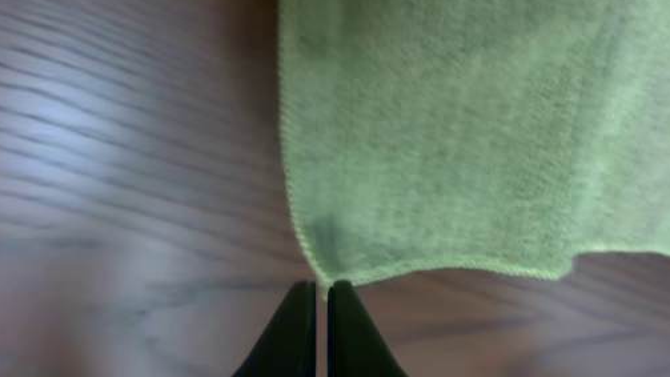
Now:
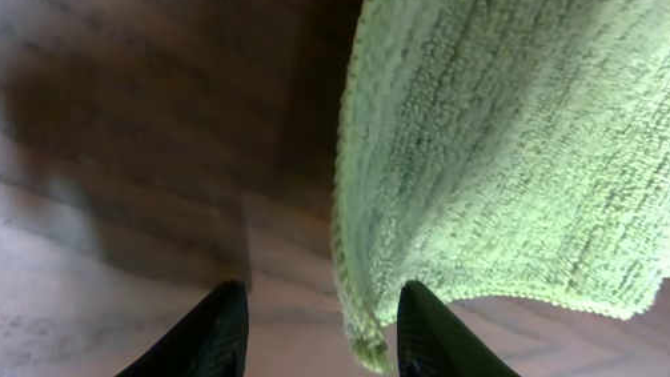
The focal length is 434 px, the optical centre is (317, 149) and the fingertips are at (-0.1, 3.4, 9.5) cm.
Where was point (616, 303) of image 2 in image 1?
[542, 268]
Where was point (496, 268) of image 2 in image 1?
[442, 247]
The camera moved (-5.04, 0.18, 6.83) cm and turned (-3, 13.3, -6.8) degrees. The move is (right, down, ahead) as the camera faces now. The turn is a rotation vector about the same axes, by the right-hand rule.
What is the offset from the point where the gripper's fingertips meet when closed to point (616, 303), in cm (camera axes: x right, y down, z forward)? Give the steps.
In image 1: (542, 268)
Lens distortion: small
Without the rotation = (542, 268) rotated by (3, -13.3, 6.8) degrees = (412, 253)
Disparity in x = 412 - 616 = -204 px
Pixels from centre = 412 - 317 = 95 px
Depth = (focal length * move right - pixels from centre * move ahead) / disparity = (434 * (-5.04) - 95 * 6.83) / (-204) = (-2187.36 - 648.85) / (-204) = -2836.21 / (-204) = 13.9 cm
Right of the camera = (x - centre x) * depth / focal length = (616 - 317) * 13.9 / 434 = 9.6 cm
Down from the camera = (y - centre y) * depth / focal length = (303 - 149) * 13.9 / 434 = 4.9 cm
Offset = (right, down, depth) - fingertips = (9.6, 4.9, 13.9) - (-0.1, 3.4, 9.5) = (9.7, 1.5, 4.4) cm
If I closed now, would that point be between the fingertips? no
